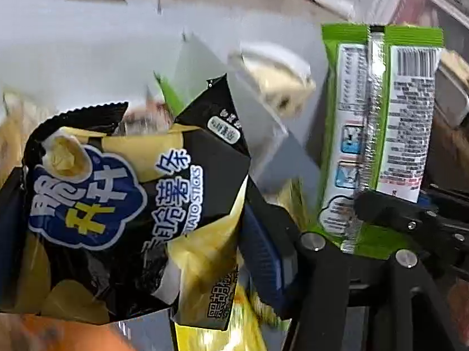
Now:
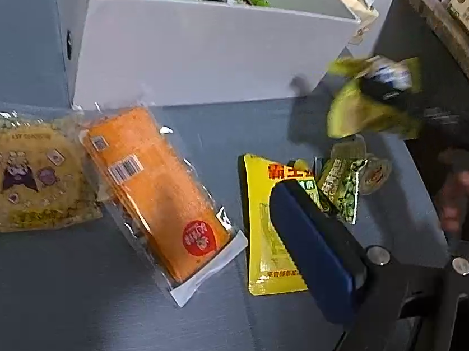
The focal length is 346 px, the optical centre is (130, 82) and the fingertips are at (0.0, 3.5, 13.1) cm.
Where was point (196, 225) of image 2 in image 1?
out of view
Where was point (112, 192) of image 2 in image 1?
out of view
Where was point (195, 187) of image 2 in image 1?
[119, 339]
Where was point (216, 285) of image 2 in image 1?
out of view
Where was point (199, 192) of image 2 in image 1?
[123, 342]
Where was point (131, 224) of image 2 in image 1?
out of view
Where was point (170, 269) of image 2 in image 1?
out of view
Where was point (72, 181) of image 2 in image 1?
[4, 345]
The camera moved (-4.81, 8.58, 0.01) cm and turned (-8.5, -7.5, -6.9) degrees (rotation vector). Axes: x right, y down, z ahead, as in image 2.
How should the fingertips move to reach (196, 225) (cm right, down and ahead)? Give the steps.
Same point in image 1: out of view, so can't triangulate
Depth by eye ≈ 22.0 cm
Right of the camera ≈ 4.5 cm
Down from the camera ≈ 9.8 cm
Offset = (right, down, depth) - fingertips = (4.5, 9.8, 22.0) - (0.0, 3.5, 13.1) = (4.5, 6.3, 8.9) cm
Between the fingers? no
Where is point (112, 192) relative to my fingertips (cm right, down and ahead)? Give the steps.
Same point in image 1: out of view, so can't triangulate
Depth by eye ≈ 22.0 cm
Right of the camera ≈ -1.2 cm
Down from the camera ≈ 7.3 cm
Offset = (right, down, depth) - fingertips = (-1.2, 7.3, 22.0) - (0.0, 3.5, 13.1) = (-1.2, 3.8, 8.9) cm
Between the fingers? no
